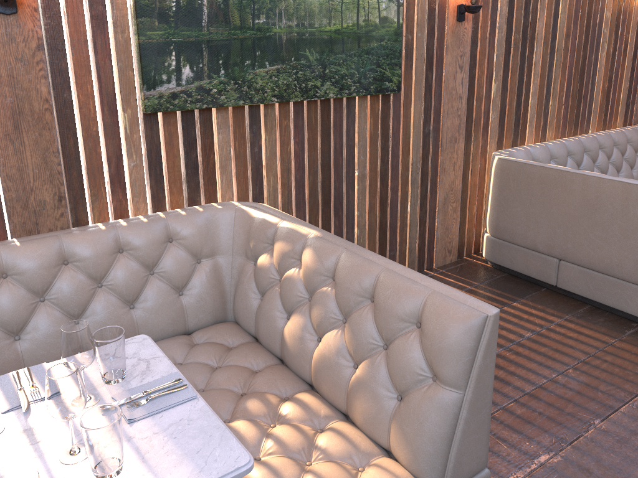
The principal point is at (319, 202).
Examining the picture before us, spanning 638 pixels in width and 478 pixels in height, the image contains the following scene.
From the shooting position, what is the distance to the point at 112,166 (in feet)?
8.70

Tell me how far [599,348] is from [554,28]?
2.60 m

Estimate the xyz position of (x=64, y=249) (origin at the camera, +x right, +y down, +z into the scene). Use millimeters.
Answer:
(-1122, 212, 2429)

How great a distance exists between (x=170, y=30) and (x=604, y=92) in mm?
4124

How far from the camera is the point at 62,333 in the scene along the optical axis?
150 cm

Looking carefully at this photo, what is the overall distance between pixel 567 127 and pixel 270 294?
3504 millimetres

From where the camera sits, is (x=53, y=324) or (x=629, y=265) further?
(x=629, y=265)

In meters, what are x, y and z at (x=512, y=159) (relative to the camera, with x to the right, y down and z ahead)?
(1.36, -0.30, 3.89)

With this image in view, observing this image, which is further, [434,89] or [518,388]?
[434,89]

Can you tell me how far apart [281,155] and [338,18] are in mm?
842

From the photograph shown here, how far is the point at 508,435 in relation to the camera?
2.41 meters

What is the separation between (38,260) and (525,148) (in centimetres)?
347

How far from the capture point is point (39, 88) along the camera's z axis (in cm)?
239

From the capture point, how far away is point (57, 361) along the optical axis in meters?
1.80

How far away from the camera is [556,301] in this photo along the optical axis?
12.0 ft

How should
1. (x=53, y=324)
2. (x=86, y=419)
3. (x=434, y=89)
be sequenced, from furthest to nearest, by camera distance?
(x=434, y=89)
(x=53, y=324)
(x=86, y=419)

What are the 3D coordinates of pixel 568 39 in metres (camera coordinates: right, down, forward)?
(2.06, -1.34, 4.55)

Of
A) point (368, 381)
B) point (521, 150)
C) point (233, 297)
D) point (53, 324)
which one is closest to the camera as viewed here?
point (368, 381)

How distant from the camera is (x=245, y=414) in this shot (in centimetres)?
210

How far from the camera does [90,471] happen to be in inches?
52.5

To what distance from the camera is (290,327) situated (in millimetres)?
2372

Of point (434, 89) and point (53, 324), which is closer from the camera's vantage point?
point (53, 324)

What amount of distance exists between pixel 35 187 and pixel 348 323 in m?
1.53
